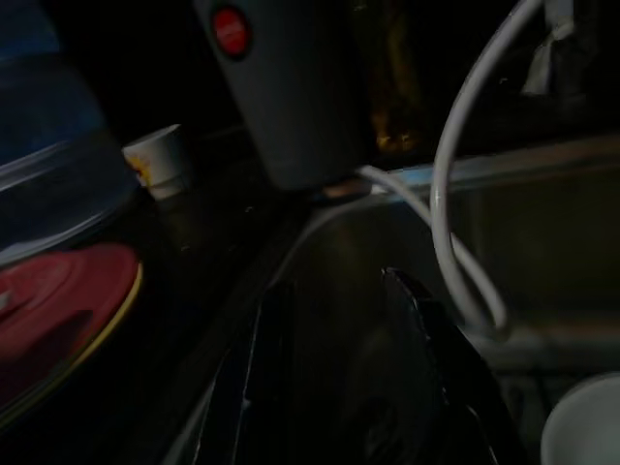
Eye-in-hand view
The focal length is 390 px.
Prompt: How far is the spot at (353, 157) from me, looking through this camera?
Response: 39.8 centimeters

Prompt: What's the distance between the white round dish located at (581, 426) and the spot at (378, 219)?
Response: 23.4 centimeters

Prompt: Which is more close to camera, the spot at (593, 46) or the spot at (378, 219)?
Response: The spot at (593, 46)

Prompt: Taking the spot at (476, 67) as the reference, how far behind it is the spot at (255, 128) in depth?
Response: 15.0 centimeters

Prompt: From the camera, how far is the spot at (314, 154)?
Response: 38.2 centimeters

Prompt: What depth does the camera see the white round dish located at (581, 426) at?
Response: 29.8 centimeters

